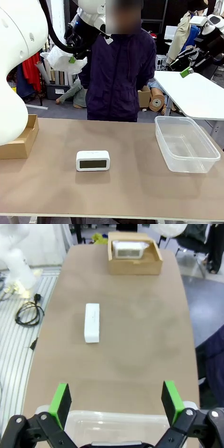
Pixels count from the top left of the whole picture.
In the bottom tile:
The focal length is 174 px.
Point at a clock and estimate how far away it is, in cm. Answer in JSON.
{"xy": [92, 321], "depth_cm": 57.4}
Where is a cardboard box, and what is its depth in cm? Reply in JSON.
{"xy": [135, 262], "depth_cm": 71.1}
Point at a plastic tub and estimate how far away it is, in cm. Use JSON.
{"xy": [118, 424], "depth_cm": 49.0}
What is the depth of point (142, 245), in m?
0.771
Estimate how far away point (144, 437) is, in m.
0.470
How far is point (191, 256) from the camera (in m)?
2.300
